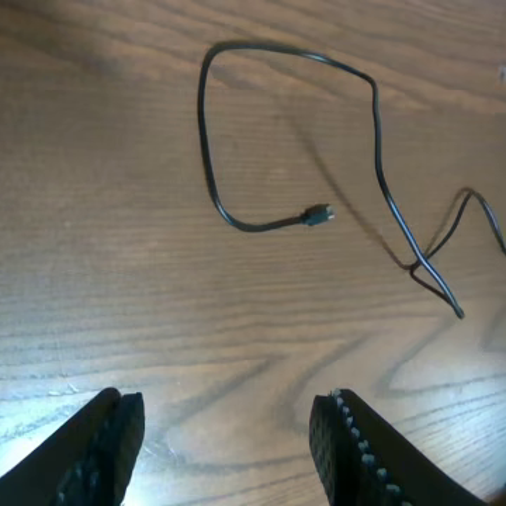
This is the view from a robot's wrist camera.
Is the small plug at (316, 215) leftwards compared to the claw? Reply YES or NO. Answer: NO
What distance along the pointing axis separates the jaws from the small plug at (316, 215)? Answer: about 0.234 m
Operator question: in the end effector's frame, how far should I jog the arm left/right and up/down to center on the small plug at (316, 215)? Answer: right: 0.063 m, down: 0.047 m
